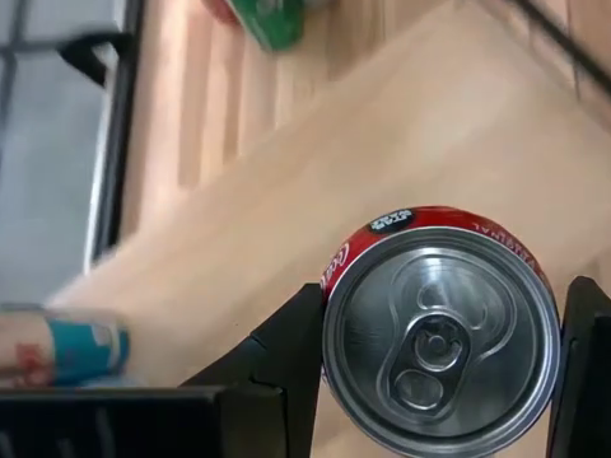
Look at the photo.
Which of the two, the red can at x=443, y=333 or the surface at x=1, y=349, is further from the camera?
the surface at x=1, y=349

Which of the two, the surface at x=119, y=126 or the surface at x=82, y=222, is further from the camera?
the surface at x=82, y=222

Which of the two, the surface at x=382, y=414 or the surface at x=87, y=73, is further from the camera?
the surface at x=87, y=73

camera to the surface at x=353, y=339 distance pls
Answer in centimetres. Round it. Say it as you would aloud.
ten centimetres

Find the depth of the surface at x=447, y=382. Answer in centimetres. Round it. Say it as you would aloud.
nine centimetres

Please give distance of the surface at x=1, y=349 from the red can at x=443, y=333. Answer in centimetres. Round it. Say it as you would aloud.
twenty-two centimetres

